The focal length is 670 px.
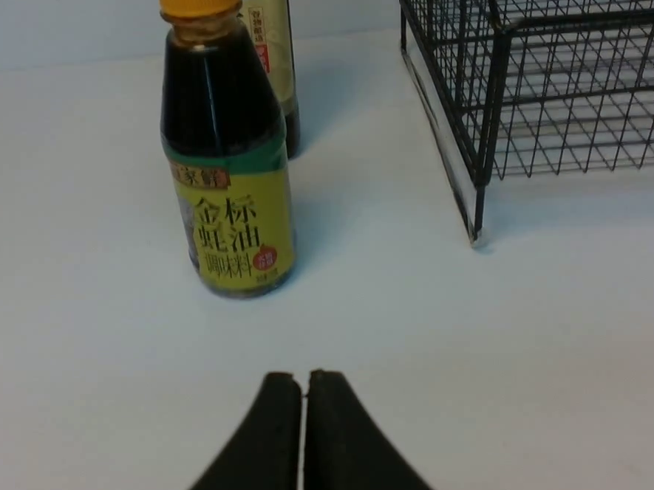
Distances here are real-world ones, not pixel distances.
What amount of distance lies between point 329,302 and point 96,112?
0.869 ft

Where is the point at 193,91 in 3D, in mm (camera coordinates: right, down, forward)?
(-55, -63, 271)

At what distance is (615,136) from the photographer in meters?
0.430

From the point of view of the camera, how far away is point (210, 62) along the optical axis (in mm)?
266

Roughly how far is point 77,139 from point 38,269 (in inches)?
5.38

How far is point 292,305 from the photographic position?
336 millimetres

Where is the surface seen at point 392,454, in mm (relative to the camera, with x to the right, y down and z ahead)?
(9, 27, 87)

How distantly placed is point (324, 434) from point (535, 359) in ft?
0.769

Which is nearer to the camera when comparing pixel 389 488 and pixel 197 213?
pixel 389 488

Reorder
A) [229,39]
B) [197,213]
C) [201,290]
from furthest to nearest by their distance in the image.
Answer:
[201,290]
[197,213]
[229,39]

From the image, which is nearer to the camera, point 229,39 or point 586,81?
point 229,39

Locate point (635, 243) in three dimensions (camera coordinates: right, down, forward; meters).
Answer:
(0.161, 0.000, 0.362)

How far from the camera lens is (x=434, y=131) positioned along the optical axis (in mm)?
447

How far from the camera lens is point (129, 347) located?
31.7cm

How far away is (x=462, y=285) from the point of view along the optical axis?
1.122 ft

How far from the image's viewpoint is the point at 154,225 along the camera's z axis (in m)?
0.388

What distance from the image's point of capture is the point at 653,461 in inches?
10.51

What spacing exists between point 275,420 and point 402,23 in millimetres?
494

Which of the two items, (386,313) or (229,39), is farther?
(386,313)

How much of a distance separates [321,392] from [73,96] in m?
0.474

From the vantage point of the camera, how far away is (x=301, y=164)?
0.429 m

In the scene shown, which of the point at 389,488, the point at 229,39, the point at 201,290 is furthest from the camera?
the point at 201,290

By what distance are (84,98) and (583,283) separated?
0.380 meters
